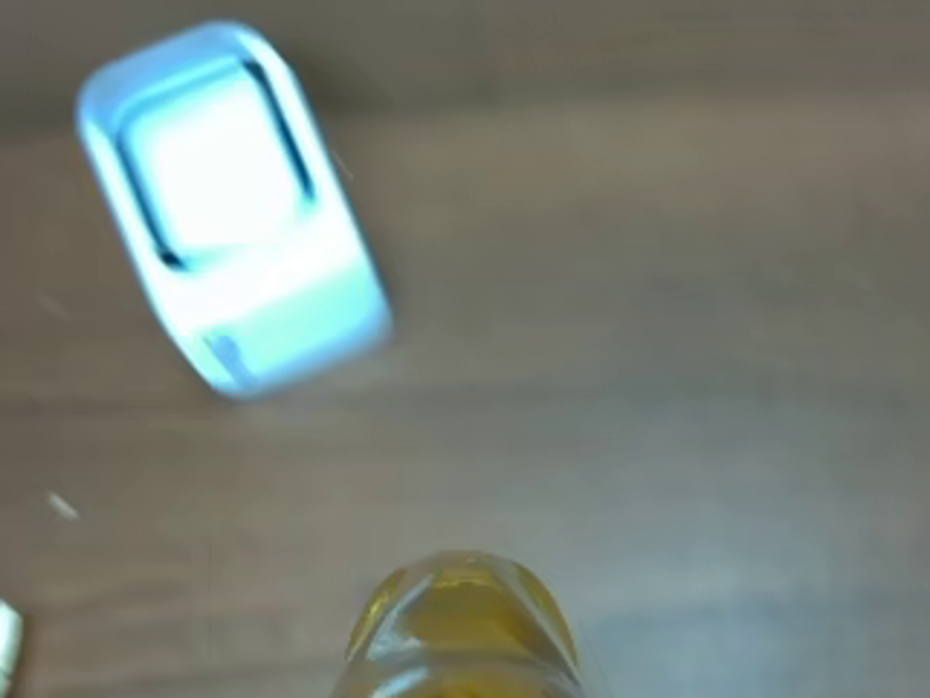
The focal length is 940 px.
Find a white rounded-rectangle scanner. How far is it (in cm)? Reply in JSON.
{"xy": [195, 125], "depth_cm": 38.8}
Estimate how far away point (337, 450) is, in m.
0.419
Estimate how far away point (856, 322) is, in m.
0.406
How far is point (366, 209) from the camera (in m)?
0.462
